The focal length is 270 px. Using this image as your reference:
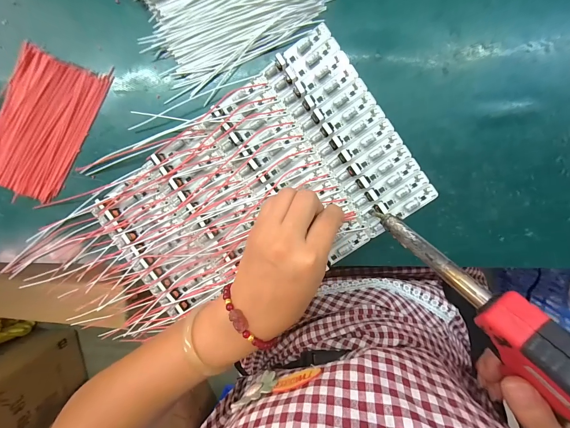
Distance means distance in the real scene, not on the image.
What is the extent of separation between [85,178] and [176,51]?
163 millimetres

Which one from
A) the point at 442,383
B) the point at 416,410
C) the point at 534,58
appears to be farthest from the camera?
the point at 534,58

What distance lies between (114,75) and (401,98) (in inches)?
11.14

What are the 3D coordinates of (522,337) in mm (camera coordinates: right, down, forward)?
(136, 71, 153)

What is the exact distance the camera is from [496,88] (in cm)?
24.0

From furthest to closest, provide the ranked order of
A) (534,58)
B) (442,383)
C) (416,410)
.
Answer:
(534,58), (442,383), (416,410)

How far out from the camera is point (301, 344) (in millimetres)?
291

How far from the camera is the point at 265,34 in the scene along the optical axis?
0.809ft

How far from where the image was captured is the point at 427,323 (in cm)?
30.9

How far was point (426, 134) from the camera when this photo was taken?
251 mm

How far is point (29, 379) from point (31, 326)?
0.794 feet

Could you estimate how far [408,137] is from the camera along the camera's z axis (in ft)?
0.826

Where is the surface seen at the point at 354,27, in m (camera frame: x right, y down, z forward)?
(0.064, -0.171, 0.244)

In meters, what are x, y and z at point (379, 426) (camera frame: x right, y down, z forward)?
(0.057, 0.127, 0.159)

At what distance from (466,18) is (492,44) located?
0.032 meters

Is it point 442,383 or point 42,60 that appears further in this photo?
point 42,60

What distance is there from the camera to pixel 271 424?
174 mm

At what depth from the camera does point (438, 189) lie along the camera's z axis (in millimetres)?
256

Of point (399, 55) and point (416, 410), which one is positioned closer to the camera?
point (416, 410)

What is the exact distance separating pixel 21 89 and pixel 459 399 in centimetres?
46.0

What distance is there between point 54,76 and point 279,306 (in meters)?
0.306

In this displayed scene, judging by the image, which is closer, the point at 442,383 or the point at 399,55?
the point at 442,383

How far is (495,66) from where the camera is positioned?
237 mm
